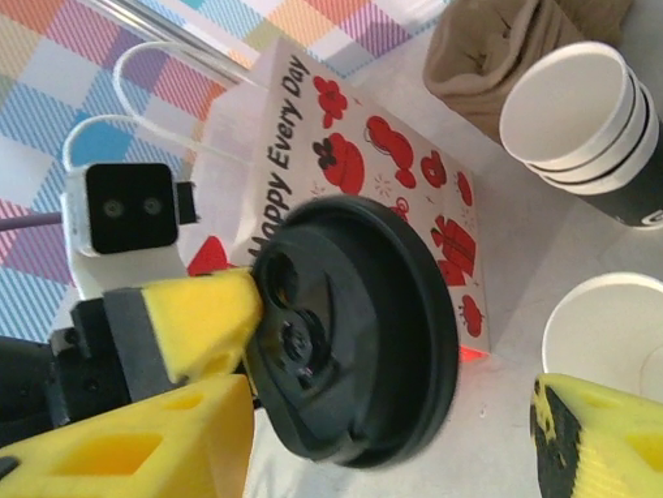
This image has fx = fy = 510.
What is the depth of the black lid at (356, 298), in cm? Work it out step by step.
Physical size ≈ 7.8 cm
Opposite edges: (342, 464), (365, 199)
Size in the image = sqrt((365 - 342)^2 + (464 - 199)^2) = 266 px
Depth = focal length * physical size / size in the image = 510 * 7.8 / 266 = 15.0 cm
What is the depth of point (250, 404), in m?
0.094
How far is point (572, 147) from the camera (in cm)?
30.6
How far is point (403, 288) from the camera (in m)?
0.143
